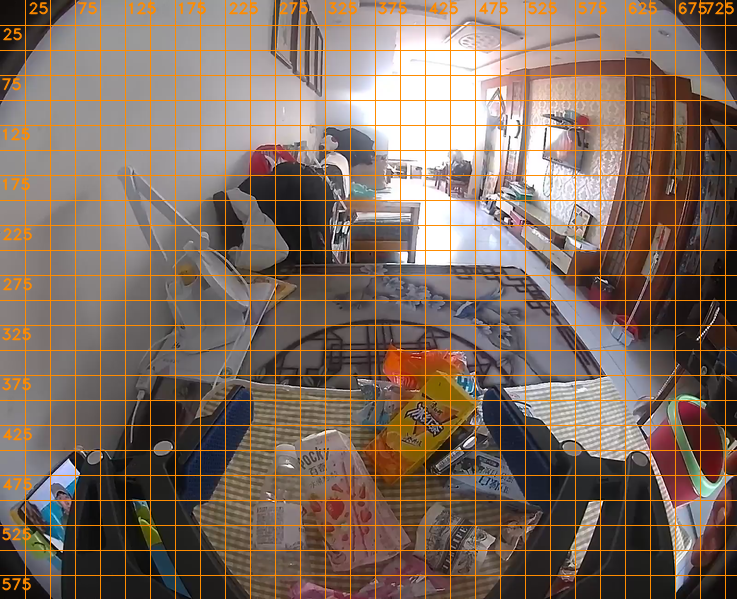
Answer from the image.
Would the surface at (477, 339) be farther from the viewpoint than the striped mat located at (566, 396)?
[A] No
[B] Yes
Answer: B
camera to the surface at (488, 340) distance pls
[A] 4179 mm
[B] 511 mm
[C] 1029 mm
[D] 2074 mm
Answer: B
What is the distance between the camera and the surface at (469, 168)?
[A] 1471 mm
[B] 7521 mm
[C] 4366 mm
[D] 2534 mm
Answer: C
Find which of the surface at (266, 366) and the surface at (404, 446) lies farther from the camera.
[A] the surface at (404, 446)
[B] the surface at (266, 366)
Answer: B
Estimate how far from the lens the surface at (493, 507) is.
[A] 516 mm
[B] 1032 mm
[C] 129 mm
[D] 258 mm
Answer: D
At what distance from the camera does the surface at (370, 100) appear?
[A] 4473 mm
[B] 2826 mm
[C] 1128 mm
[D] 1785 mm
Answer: B
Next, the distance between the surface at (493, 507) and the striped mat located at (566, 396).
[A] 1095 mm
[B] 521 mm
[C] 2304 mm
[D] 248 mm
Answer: D
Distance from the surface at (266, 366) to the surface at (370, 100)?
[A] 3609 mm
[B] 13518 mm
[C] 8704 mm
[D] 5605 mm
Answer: A
